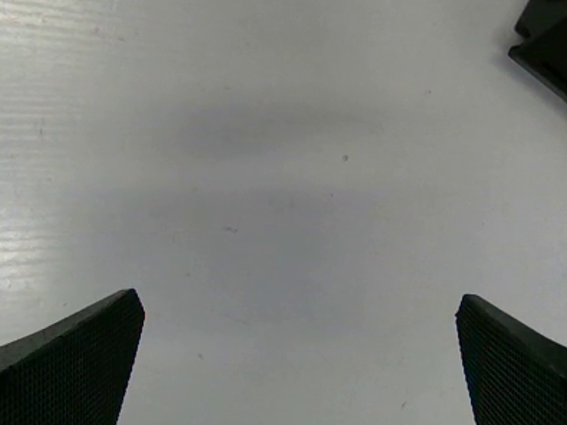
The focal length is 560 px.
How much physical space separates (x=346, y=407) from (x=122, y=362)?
0.838 ft

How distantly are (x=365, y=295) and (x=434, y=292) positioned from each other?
50mm

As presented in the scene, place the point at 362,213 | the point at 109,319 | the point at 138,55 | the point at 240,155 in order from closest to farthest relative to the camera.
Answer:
the point at 109,319 < the point at 138,55 < the point at 240,155 < the point at 362,213

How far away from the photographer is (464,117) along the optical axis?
341mm

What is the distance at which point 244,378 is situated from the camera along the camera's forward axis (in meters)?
0.337

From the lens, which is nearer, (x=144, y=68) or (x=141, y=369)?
(x=144, y=68)

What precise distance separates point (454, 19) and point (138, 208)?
209 mm

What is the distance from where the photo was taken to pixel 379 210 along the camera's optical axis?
13.30 inches

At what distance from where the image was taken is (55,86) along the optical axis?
0.896 ft

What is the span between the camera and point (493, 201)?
1.187 feet

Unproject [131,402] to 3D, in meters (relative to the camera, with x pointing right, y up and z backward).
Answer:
(-0.086, -0.108, -0.320)

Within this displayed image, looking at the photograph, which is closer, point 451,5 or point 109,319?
point 109,319

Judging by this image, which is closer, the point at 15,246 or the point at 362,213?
the point at 15,246

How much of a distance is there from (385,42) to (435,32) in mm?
33

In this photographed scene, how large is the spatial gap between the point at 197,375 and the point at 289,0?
8.42 inches

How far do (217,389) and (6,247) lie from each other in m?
0.140

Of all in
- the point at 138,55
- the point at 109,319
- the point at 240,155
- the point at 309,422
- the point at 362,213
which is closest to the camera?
the point at 109,319

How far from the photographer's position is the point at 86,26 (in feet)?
0.891

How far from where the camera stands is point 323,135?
12.48 inches

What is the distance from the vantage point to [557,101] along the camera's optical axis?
0.359m

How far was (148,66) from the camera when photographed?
283 mm

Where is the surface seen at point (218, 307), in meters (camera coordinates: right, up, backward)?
(-0.036, -0.055, -0.322)

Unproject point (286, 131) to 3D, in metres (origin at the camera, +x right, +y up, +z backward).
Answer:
(0.002, 0.044, -0.311)
